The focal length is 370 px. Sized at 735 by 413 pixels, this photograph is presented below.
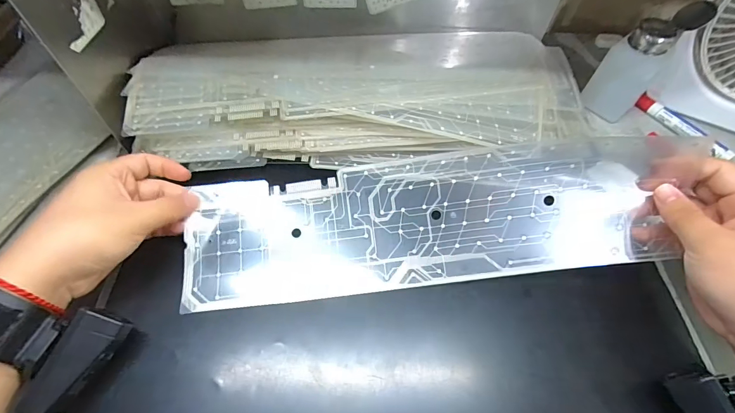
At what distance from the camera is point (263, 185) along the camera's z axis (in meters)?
0.343

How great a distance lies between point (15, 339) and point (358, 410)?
0.228 metres

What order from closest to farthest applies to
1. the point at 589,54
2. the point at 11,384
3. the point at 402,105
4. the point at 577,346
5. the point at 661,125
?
the point at 11,384 < the point at 577,346 < the point at 402,105 < the point at 661,125 < the point at 589,54

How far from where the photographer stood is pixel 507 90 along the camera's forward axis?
382 mm

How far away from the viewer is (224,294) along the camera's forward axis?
1.028ft

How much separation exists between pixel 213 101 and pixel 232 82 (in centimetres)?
3.0

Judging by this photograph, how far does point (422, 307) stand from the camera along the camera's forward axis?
12.14 inches

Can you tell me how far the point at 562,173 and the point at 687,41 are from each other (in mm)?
269

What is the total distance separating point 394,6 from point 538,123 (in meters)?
0.216

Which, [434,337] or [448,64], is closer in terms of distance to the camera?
[434,337]

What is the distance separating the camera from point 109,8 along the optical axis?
35.2 centimetres

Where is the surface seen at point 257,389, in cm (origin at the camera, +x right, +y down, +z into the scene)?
(-8.1, 13.4, 27.1)

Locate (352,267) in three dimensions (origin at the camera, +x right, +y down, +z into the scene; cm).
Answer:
(-1.3, 5.3, 32.4)

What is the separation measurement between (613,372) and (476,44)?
35.0 cm

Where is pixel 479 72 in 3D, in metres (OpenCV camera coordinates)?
(0.118, -0.142, 0.391)

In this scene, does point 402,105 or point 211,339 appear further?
point 402,105

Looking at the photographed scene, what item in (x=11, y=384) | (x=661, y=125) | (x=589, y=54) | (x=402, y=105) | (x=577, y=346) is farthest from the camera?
(x=589, y=54)

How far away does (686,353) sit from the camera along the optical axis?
0.301m

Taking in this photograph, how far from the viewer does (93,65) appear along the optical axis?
33.5 cm

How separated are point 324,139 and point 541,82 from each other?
0.777 ft

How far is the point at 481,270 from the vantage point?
1.055ft

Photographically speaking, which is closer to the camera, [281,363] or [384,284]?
[281,363]

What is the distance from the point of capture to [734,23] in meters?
0.392
